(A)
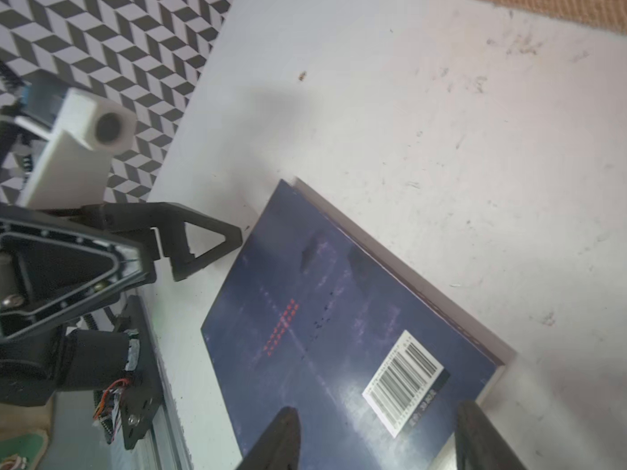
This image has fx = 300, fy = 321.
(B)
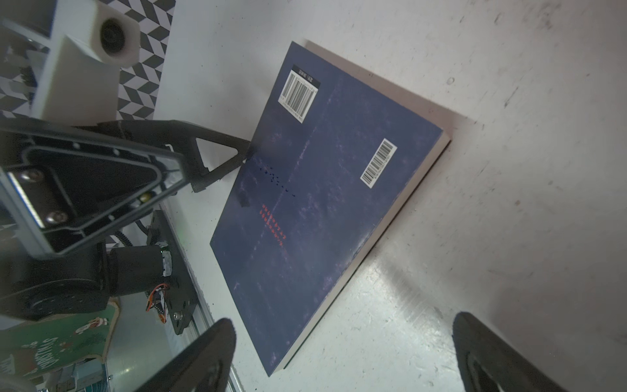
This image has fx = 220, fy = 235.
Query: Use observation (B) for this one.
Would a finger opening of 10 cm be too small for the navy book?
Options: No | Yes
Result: Yes
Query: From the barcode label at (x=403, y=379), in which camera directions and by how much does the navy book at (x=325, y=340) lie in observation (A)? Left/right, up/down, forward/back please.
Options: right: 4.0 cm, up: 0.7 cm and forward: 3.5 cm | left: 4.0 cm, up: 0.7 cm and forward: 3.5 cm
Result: left: 4.0 cm, up: 0.7 cm and forward: 3.5 cm
